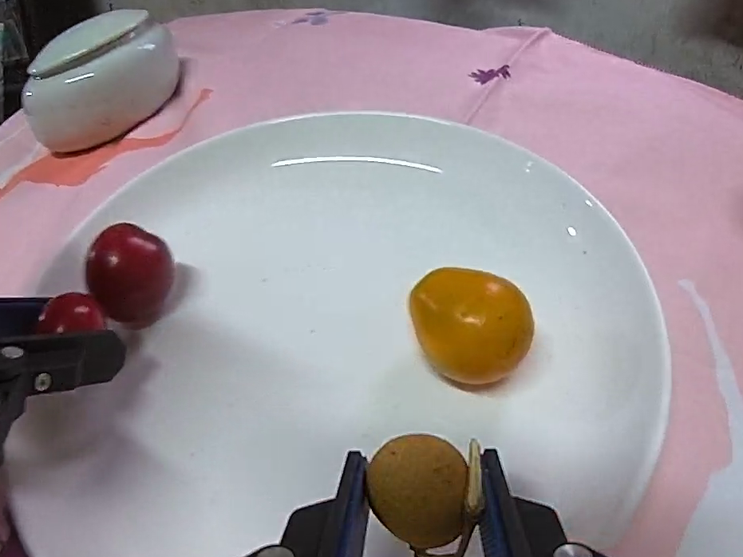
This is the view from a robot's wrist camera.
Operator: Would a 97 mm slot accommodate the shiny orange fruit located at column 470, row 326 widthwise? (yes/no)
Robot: yes
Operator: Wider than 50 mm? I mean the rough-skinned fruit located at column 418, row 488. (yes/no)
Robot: no
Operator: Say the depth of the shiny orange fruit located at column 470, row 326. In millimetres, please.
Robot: 153 mm.
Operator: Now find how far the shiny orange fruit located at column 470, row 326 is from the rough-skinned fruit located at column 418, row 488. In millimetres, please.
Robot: Straight line: 64 mm.
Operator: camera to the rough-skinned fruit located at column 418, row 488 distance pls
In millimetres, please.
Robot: The depth is 103 mm.
